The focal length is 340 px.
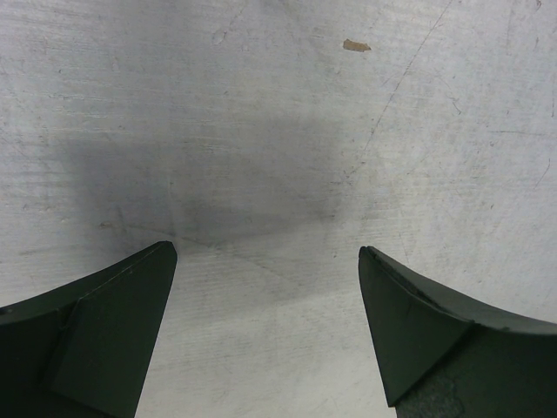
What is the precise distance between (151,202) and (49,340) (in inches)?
3.03

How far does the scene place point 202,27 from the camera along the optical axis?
11.6 centimetres

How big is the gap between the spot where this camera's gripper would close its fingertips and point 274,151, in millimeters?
43

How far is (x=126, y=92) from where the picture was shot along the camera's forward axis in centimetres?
11.9

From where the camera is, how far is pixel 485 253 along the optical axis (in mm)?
230

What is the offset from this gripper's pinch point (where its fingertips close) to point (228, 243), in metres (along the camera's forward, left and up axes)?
(0.012, 0.018, 0.003)

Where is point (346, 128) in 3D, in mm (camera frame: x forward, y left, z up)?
(152, -31, 37)

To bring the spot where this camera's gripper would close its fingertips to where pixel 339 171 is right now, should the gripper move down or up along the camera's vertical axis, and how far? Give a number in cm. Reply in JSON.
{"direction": "up", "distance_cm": 3.6}

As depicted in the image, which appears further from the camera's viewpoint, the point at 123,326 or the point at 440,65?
the point at 440,65

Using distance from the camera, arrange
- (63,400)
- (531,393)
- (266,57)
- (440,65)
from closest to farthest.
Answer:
(531,393)
(63,400)
(266,57)
(440,65)

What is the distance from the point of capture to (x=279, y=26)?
12.4cm

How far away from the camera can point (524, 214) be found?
0.223 metres

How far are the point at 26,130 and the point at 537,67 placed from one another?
22.6 cm

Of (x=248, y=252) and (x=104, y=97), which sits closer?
(x=104, y=97)

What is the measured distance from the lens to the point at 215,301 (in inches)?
6.95

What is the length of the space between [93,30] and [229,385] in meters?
0.198

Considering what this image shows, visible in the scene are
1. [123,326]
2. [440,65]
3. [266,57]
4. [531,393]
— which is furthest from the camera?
[440,65]

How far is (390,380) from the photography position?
107 millimetres

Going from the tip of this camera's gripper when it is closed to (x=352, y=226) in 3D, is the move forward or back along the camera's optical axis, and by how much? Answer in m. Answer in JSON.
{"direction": "forward", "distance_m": 0.031}

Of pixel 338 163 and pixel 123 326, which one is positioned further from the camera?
pixel 338 163

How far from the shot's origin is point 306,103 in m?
0.141

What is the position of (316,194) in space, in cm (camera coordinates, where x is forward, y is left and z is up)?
(16.4, -1.9, 0.9)

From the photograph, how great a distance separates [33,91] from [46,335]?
0.083m

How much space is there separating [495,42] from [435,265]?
12.9 cm

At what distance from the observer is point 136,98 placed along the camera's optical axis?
0.121 metres

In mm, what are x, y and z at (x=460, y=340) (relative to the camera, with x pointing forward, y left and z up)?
(66, -36, -25)
